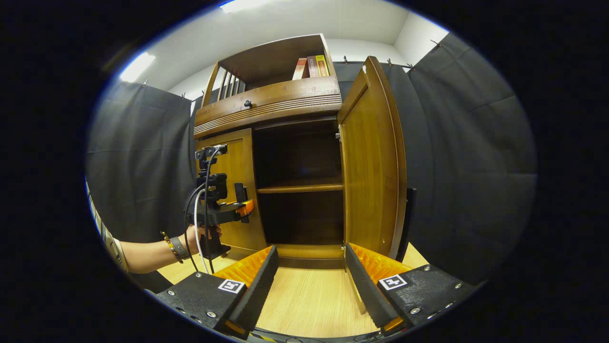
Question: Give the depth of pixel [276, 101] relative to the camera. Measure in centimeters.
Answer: 43.2 centimeters or so.

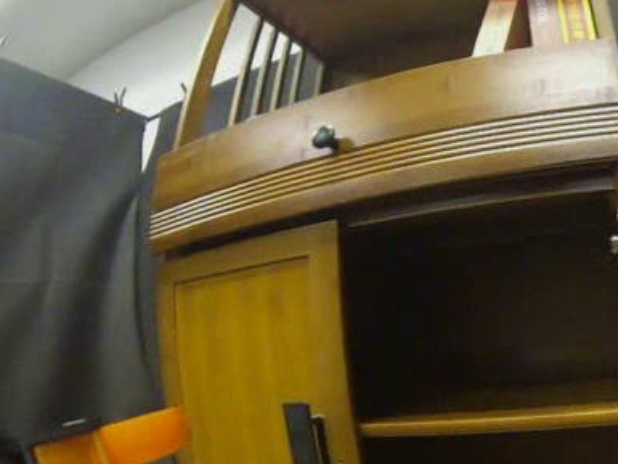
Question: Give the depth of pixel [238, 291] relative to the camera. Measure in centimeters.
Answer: 59.1 centimeters or so.

